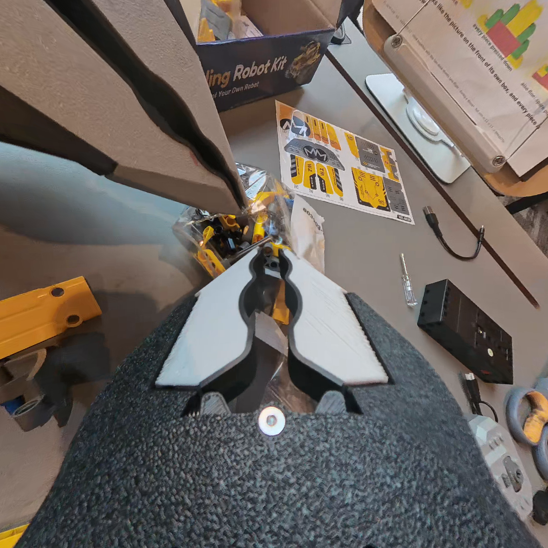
1. If I'm looking through this camera, how far away is pixel (381,92)?
[A] 385.1 cm
[B] 178.5 cm
[C] 82.8 cm
[D] 38.4 cm
[D] 38.4 cm
2. If you measured from the camera, would the open cardboard kit box near (267,68) or pixel (322,95) be closer?
[A] the open cardboard kit box near (267,68)
[B] pixel (322,95)
[A] the open cardboard kit box near (267,68)
3. What's the depth of pixel (161,372) in this frame?
[A] 3.2 cm
[B] 6.6 cm
[B] 6.6 cm
4. Range to pixel (535,446)?
[A] 23.6 cm
[B] 10.9 cm
[C] 5.0 cm
[D] 2.3 cm
[A] 23.6 cm
